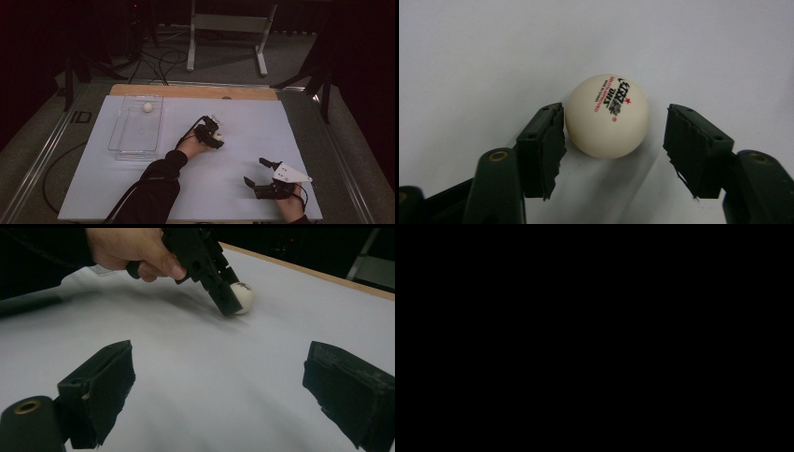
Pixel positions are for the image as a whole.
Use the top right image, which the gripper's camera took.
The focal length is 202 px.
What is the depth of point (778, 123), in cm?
12.5
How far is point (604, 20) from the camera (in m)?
0.14
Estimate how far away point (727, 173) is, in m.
0.07
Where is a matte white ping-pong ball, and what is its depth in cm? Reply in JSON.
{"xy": [607, 116], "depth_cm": 7.8}
